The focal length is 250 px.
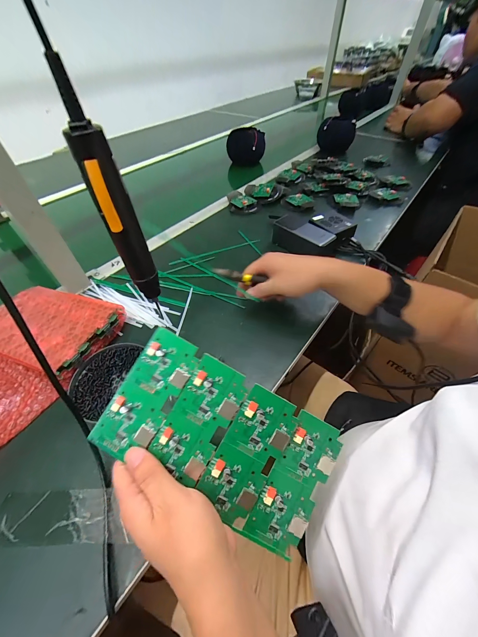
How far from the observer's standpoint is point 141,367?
0.240 metres

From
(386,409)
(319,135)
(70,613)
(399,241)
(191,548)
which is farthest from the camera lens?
(399,241)

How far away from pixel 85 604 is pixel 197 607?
0.433 feet

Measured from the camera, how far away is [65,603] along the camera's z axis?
0.218 meters

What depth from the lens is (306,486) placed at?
23.2 cm

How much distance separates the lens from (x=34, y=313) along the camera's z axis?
39.6 cm

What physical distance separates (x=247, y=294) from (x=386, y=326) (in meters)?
0.204

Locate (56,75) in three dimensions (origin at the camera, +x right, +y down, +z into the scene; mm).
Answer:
(-132, -176, 178)

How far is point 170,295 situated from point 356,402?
0.423 meters

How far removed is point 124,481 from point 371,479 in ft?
0.843

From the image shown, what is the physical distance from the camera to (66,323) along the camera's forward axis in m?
0.377

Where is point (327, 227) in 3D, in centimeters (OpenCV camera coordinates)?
(18.6, -19.2, 51.9)

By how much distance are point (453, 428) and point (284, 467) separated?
6.34 inches

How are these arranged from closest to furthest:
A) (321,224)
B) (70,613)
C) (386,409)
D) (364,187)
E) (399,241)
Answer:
(70,613) → (386,409) → (321,224) → (364,187) → (399,241)

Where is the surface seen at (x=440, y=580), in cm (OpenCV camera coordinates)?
(13.7, 17.9, 16.8)

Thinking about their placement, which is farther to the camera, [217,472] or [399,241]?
[399,241]

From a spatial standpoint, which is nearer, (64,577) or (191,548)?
(191,548)

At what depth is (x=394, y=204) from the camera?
0.671 metres

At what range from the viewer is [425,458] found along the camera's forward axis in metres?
0.243

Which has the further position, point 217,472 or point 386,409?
point 386,409

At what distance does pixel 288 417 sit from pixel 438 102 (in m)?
1.237

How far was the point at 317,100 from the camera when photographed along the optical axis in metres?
1.546

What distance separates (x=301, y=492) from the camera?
231 mm
